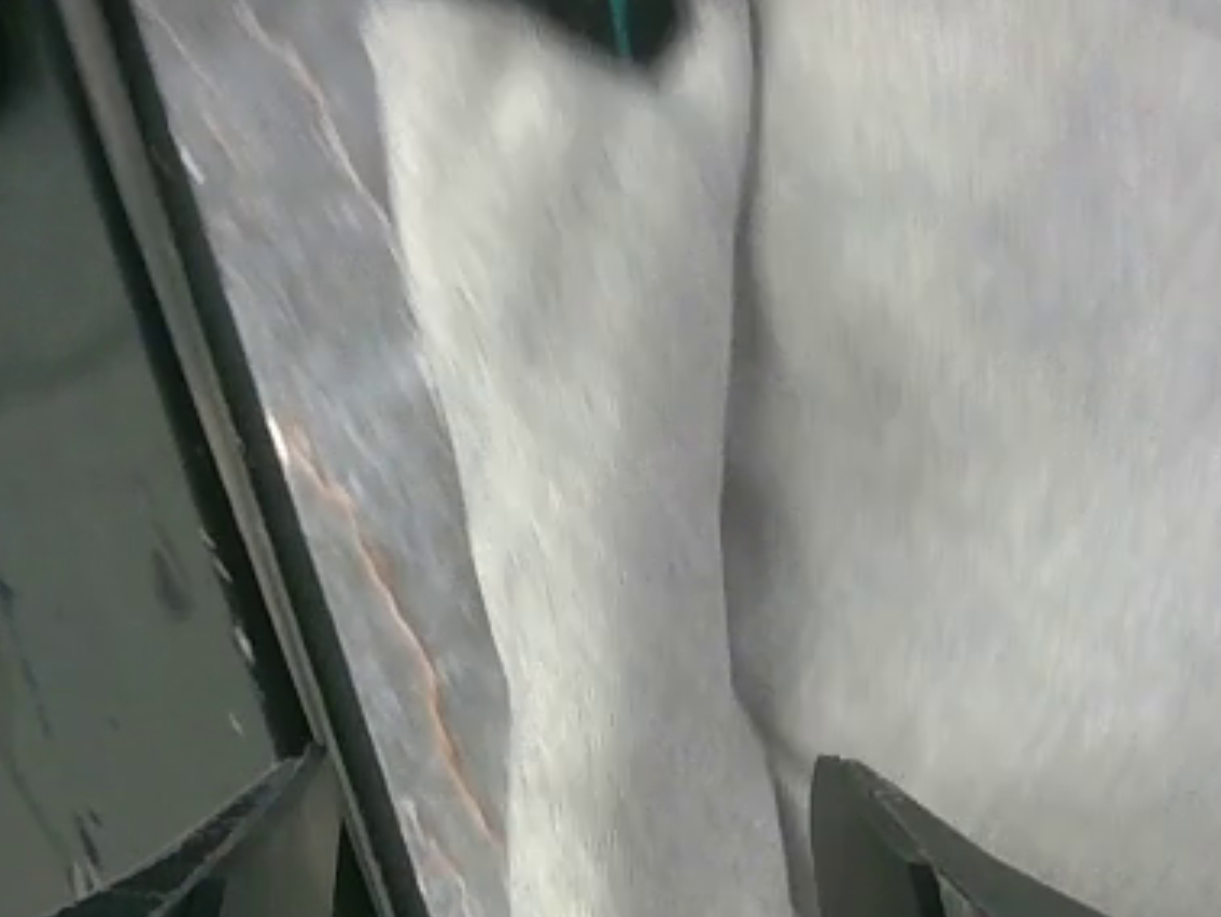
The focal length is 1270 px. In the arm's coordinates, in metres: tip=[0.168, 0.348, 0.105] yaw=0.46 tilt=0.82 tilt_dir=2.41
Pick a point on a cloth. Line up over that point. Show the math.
Cloth: at (1051, 385)
Spot straight below the gripper: (749, 674)
Gap right in the image: about 0.049 m
Gap up in the image: about 0.050 m
Image right, in the arm's axes = (cos(yaw), sin(yaw)) = (cos(0.46), sin(0.46)) = (0.896, 0.444)
Image up, in the arm's axes = (-sin(yaw), cos(yaw)) = (-0.444, 0.896)
Move = gap right * image right + gap up * image up = 0.049 * (0.896, 0.444) + 0.050 * (-0.444, 0.896) = (0.022, 0.067) m
Goal = tip + move = (0.168, 0.348) + (0.022, 0.067) = (0.190, 0.415) m
Length of the move = sqrt(0.022^2 + 0.067^2) = 0.071 m
Lined up before the move (within 0.02 m)? 0.071 >= 0.02, so no
